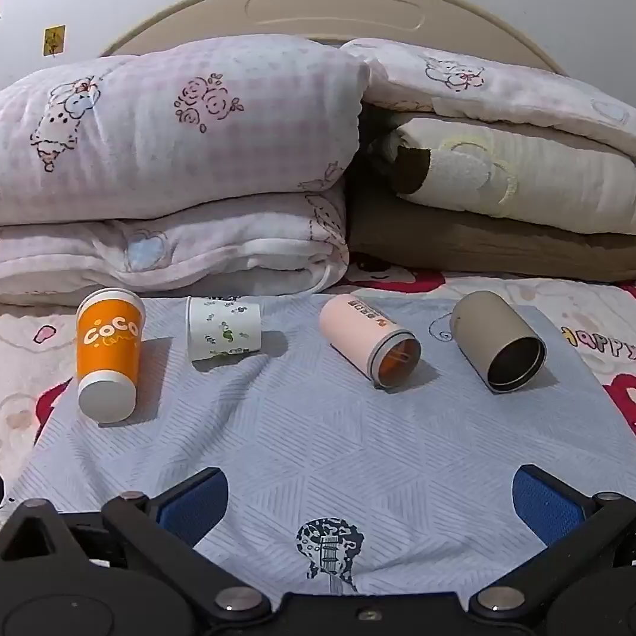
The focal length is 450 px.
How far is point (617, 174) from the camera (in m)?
0.635
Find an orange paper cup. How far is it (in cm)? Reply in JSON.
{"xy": [112, 313], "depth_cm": 41.5}
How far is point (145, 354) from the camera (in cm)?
48.0
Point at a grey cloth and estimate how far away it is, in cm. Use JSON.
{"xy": [360, 488], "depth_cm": 36.8}
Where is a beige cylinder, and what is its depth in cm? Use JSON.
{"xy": [495, 340], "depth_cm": 44.6}
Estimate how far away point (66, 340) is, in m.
0.507
